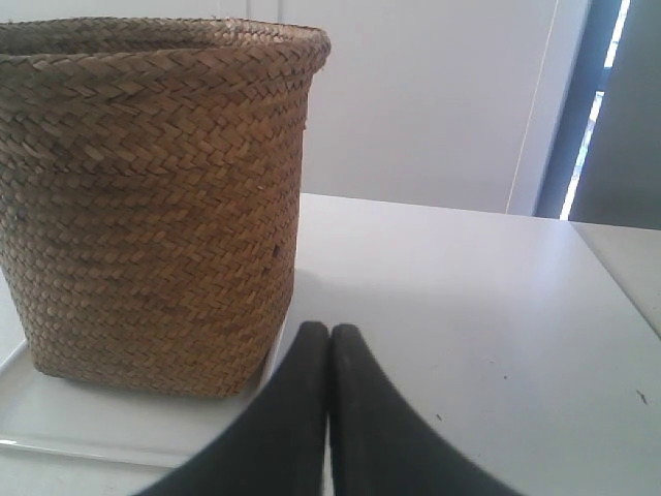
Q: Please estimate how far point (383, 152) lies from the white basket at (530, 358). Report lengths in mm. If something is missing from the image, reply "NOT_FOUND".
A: NOT_FOUND
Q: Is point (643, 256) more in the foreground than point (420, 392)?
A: no
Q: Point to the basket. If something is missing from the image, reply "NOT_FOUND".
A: (156, 197)
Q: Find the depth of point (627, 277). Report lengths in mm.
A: roughly 564 mm
